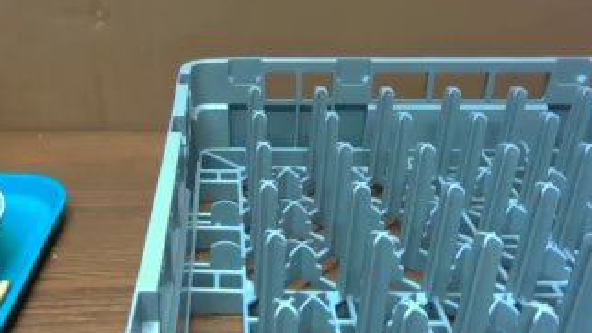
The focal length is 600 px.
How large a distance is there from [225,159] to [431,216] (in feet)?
0.60

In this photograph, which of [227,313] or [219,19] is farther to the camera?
[219,19]

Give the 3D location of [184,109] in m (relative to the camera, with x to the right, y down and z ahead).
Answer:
(-0.081, -0.041, 0.423)

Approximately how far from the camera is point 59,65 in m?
0.59

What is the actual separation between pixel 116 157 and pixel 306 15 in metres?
0.23

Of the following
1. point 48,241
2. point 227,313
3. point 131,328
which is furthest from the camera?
point 48,241

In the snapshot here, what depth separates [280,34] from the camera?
0.59 metres

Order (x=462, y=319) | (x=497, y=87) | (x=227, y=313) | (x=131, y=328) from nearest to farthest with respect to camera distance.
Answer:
1. (x=131, y=328)
2. (x=462, y=319)
3. (x=227, y=313)
4. (x=497, y=87)

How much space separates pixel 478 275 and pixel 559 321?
6.6 centimetres

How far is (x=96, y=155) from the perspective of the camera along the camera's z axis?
0.57 metres

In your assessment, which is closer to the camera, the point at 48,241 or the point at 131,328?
the point at 131,328

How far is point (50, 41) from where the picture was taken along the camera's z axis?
0.58 m

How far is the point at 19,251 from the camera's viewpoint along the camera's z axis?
0.41 metres

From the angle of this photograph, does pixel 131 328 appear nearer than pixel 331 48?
Yes

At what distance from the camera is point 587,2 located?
597 mm

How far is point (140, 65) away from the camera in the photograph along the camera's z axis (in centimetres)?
59.5

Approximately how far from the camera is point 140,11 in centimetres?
56.9

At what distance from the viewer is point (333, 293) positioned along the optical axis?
378mm

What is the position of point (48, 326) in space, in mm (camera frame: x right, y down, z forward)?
(-155, 101, 356)

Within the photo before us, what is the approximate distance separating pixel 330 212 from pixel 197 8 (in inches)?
10.15

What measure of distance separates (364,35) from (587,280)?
1.113 feet

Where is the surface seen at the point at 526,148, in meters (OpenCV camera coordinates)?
(0.180, -0.015, 0.514)

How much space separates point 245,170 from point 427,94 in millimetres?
172
